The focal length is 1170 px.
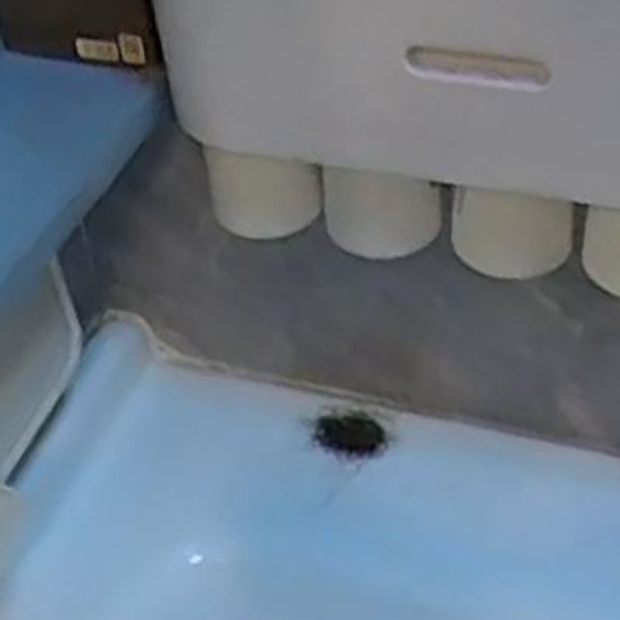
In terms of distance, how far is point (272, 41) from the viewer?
0.550 meters

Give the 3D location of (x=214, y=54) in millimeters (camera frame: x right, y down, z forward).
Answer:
(-47, -126, 575)

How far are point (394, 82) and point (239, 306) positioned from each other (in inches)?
12.83

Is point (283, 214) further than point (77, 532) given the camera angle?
No

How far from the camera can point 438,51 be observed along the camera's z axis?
51.8cm

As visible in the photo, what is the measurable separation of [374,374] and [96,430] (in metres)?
0.198

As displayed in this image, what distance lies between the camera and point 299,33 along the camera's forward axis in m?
0.540

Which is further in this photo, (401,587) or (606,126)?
(401,587)

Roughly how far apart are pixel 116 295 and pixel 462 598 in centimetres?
33.9

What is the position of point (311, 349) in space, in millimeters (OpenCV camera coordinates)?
(1, 28, 839)

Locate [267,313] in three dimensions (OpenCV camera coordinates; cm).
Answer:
(-3.0, 0.2, 82.9)

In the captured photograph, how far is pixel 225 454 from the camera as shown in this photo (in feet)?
2.580

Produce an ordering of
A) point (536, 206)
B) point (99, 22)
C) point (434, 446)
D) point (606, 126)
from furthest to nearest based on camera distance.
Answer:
point (434, 446) > point (99, 22) > point (536, 206) > point (606, 126)

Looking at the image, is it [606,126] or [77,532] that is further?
[77,532]

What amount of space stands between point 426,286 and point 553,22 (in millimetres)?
274

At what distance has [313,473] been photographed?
0.788 metres

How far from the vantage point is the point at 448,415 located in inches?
32.40

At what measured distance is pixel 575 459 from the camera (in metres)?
0.785

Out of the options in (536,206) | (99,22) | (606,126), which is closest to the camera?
(606,126)

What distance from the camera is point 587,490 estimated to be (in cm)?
77.6

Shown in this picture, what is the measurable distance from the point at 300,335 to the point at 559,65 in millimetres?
376

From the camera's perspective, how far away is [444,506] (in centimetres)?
78.0

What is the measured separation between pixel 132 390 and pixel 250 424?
8.5 centimetres
